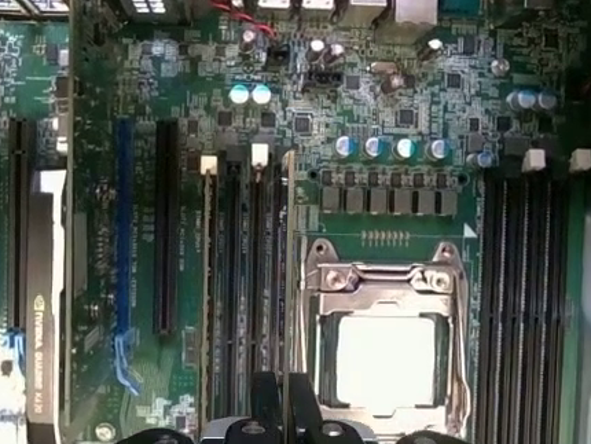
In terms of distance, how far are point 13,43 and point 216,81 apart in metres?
0.089

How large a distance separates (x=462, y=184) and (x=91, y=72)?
0.533 feet

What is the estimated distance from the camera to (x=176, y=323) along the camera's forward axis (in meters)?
0.231

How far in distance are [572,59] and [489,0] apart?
4.7 centimetres

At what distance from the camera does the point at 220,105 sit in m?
0.232

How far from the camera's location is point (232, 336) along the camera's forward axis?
0.232 metres

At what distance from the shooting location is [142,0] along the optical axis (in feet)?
0.657

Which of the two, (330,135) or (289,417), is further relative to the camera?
(330,135)

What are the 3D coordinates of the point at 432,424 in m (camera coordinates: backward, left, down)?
(-0.244, -0.060, 0.089)

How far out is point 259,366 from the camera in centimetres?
23.3

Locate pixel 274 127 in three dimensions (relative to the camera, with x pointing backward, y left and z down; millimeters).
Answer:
(-235, 10, -41)

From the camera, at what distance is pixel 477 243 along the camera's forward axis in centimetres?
24.9

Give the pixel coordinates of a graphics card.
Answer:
(46,301)

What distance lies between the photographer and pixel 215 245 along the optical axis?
0.230m

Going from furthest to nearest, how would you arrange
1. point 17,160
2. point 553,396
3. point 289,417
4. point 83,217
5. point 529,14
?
1. point 553,396
2. point 529,14
3. point 17,160
4. point 83,217
5. point 289,417

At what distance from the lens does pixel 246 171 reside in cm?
23.0

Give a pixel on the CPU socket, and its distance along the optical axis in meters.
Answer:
(385,356), 0.237 meters

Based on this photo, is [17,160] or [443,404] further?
[443,404]
